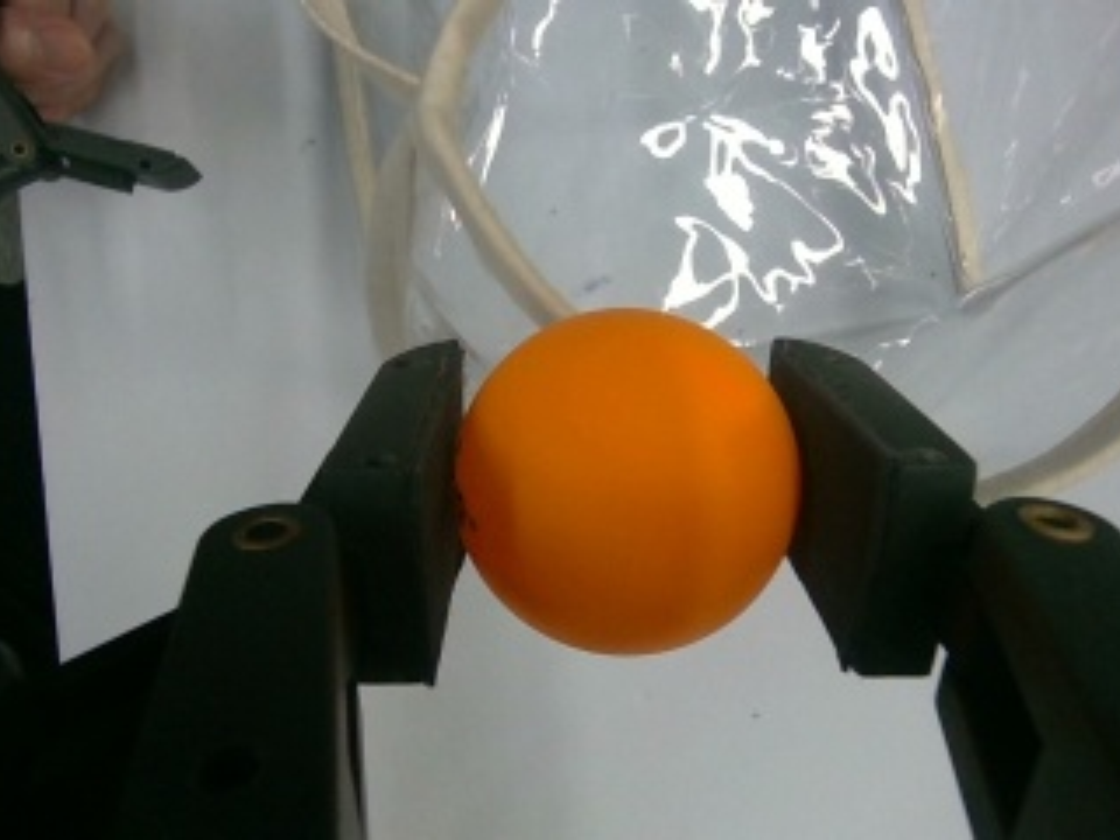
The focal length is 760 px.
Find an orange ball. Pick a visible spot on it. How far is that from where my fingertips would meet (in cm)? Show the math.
Where the fingertips would meet: pixel (622, 463), depth ≈ 11.2 cm
Orange ball: pixel (628, 463), depth ≈ 8.6 cm
Forward = object depth - fingertip depth = 8.6 - 11.2 = -2.6 cm
Right of the fingertips ≈ -0.1 cm
Down from the fingertips ≈ -0.2 cm
Total distance = sqrt(forward^2 + right^2 + down^2) = sqrt((-2.6)^2 + (-0.1)^2 + (-0.2)^2) = 2.6 cm
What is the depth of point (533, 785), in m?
0.317
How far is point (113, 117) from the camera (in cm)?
33.3
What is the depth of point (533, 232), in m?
0.326
